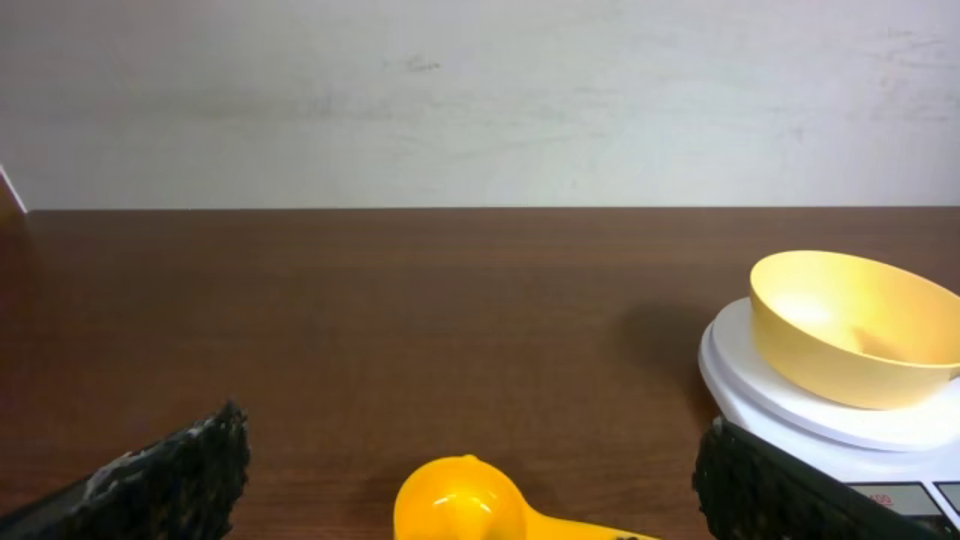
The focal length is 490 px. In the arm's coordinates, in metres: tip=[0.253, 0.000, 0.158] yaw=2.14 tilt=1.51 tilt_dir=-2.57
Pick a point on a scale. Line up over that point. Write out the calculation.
Scale: pixel (888, 450)
Spot straight below the gripper: below the picture
Gap right in the picture ≈ 0.226 m
Gap up in the picture ≈ 0.117 m
Picture right, in the arm's axes = (cos(yaw), sin(yaw)) = (cos(2.14), sin(2.14)) = (-0.539, 0.842)
Picture up, in the arm's axes = (-sin(yaw), cos(yaw)) = (-0.842, -0.539)
Move = gap right × picture right + gap up × picture up = 0.226 × (-0.539, 0.842) + 0.117 × (-0.842, -0.539) = (-0.220, 0.127) m
Target = tip + move = (0.253, 0.000) + (-0.220, 0.127) = (0.033, 0.127) m
Distance to move = √((-0.220)² + 0.127²) = 0.254 m
Lined up before the move (within 0.02 m)? 0.254 ≥ 0.02, so no
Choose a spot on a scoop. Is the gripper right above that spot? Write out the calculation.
Scoop: pixel (461, 503)
Spot straight below the gripper: below the picture
Gap right in the picture ≈ -0.011 m
Gap up in the picture ≈ 0.090 m
Picture right, in the arm's axes = (cos(yaw), sin(yaw)) = (cos(2.14), sin(2.14)) = (-0.539, 0.842)
Picture up, in the arm's axes = (-sin(yaw), cos(yaw)) = (-0.842, -0.539)
Move = gap right × picture right + gap up × picture up = -0.011 × (-0.539, 0.842) + 0.090 × (-0.842, -0.539) = (-0.070, -0.058) m
Target = tip + move = (0.253, 0.000) + (-0.070, -0.058) = (0.183, -0.058) m
Distance to move = √((-0.070)² + (-0.058)²) = 0.091 m
Lined up (within 0.02 m)? 0.091 ≥ 0.02, so no
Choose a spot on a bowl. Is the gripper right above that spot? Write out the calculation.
Bowl: pixel (855, 320)
Spot straight below the gripper: below the picture
Gap right in the picture ≈ 0.258 m
Gap up in the picture ≈ 0.207 m
Picture right, in the arm's axes = (cos(yaw), sin(yaw)) = (cos(2.14), sin(2.14)) = (-0.539, 0.842)
Picture up, in the arm's axes = (-sin(yaw), cos(yaw)) = (-0.842, -0.539)
Move = gap right × picture right + gap up × picture up = 0.258 × (-0.539, 0.842) + 0.207 × (-0.842, -0.539) = (-0.313, 0.106) m
Target = tip + move = (0.253, 0.000) + (-0.313, 0.106) = (-0.060, 0.106) m
Distance to move = √((-0.313)² + 0.106²) = 0.330 m
Lined up (within 0.02 m)? 0.330 ≥ 0.02, so no
